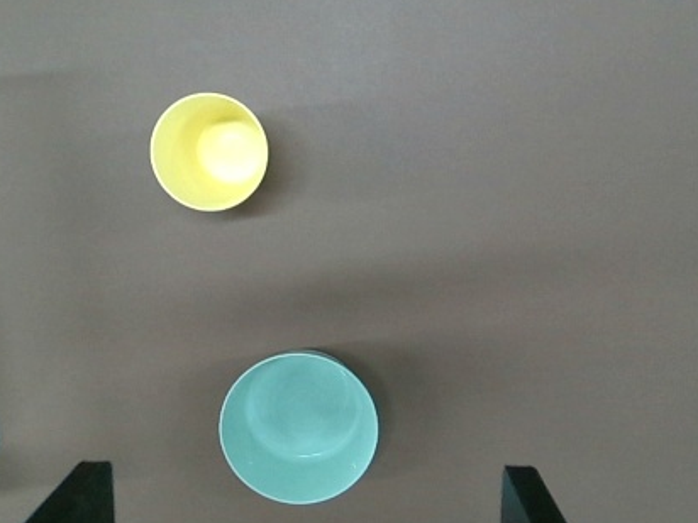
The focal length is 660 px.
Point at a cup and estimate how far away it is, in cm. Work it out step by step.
Pixel: (207, 153)
Edges: (151, 152), (268, 152)
Apparent size = 268 - 151 = 117 px
Real size: about 8.8 cm
Distance = focal length * real size / apparent size = 660 * 8.8 / 117 = 49.6 cm
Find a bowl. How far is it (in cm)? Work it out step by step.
Pixel: (299, 427)
Edges: (243, 373), (353, 483)
Apparent size = sqrt((353 - 243)^2 + (483 - 373)^2) = 156 px
Real size: about 12.3 cm
Distance = focal length * real size / apparent size = 660 * 12.3 / 156 = 52.0 cm
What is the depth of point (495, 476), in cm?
55.1
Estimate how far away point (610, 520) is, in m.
0.556
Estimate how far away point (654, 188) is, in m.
0.513
